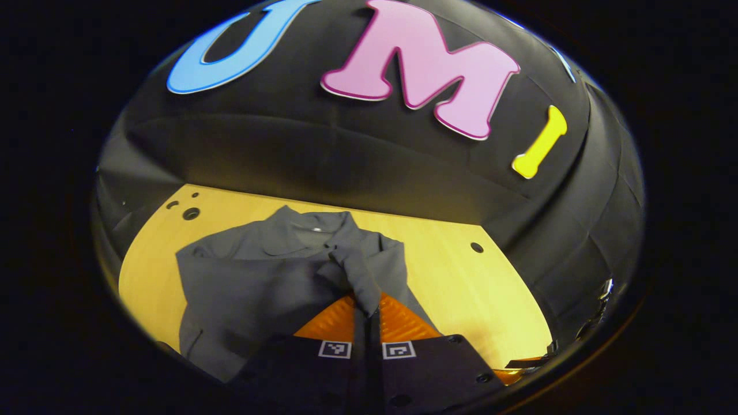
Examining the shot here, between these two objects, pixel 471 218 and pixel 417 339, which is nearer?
pixel 417 339

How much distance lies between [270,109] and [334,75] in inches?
5.19

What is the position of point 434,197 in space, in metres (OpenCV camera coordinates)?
(0.175, -0.042, 0.472)

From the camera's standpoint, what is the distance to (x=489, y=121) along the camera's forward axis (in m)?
0.281

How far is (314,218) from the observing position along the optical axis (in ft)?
1.454

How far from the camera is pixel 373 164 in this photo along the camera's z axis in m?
0.375

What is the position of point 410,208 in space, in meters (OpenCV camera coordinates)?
(0.116, -0.007, 0.510)

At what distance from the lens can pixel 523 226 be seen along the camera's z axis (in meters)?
0.620

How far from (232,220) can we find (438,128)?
0.513 m

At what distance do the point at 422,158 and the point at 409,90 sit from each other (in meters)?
0.167

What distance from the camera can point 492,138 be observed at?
12.34 inches

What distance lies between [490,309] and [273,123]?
0.661m

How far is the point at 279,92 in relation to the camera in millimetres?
226

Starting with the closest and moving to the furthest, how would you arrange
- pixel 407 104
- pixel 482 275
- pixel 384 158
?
1. pixel 407 104
2. pixel 384 158
3. pixel 482 275

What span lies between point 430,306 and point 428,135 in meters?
0.388

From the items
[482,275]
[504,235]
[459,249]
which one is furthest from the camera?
[504,235]

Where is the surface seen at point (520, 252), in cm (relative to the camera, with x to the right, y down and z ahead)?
(70.8, 22.0, 62.3)

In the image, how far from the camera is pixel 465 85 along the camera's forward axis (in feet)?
0.734

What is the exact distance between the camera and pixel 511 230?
657 millimetres

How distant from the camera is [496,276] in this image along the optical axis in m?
0.422

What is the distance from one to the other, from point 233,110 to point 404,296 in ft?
1.735

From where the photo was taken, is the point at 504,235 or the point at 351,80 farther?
the point at 504,235

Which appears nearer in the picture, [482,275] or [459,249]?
[482,275]
